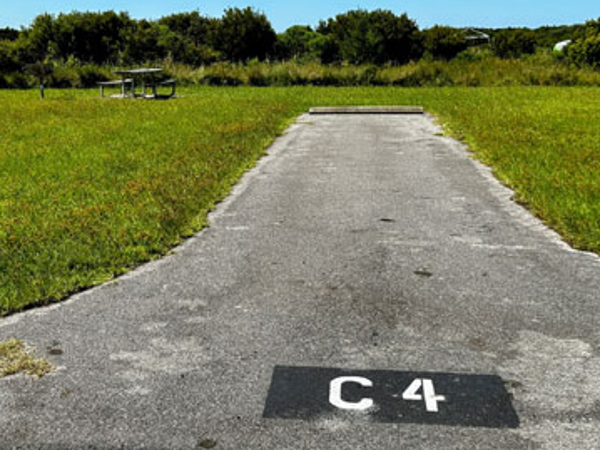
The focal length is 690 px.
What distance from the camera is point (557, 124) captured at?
15.3 meters

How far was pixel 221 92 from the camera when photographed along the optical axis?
2646 cm

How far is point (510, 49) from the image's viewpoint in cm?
4896

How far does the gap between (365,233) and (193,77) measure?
86.8ft

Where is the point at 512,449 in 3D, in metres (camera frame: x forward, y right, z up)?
(3.07, 0.94, -0.99)

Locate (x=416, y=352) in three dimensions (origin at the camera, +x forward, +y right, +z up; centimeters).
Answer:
(410, 70, -75)

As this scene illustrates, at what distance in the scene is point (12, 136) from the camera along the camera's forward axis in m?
14.4

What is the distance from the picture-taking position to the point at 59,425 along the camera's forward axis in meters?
3.30

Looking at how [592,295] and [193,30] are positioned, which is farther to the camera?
[193,30]

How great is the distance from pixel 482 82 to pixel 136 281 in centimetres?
2645

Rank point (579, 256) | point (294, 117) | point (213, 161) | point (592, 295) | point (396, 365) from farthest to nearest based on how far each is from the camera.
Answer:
1. point (294, 117)
2. point (213, 161)
3. point (579, 256)
4. point (592, 295)
5. point (396, 365)

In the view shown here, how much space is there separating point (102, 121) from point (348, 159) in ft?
26.4

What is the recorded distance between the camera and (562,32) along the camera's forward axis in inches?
2661

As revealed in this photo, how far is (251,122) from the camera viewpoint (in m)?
16.0

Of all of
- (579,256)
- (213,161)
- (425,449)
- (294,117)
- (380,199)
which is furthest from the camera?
(294,117)

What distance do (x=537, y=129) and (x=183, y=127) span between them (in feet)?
25.1

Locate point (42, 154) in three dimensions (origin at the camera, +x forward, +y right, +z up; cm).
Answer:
(1185, -443, 121)

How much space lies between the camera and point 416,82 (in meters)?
30.0

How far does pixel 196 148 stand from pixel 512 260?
7537 mm

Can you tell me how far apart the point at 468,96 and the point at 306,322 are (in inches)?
811

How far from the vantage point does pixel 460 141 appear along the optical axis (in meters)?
13.5

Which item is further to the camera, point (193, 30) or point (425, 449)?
point (193, 30)
